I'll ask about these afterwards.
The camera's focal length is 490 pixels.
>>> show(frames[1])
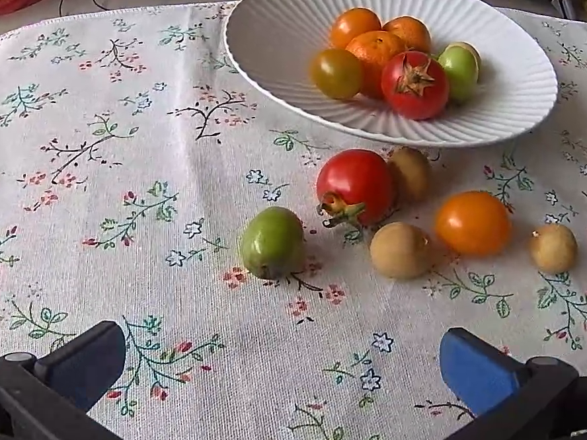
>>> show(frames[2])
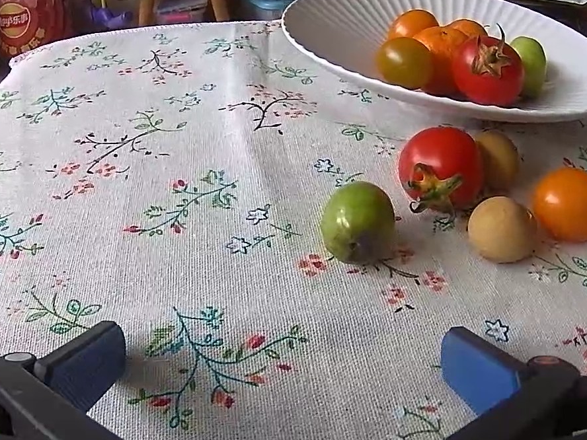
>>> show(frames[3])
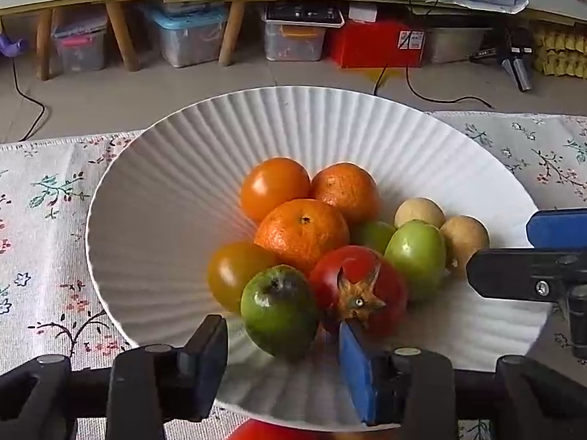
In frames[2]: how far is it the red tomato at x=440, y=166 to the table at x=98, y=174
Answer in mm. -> Around 154 millimeters, point to point.
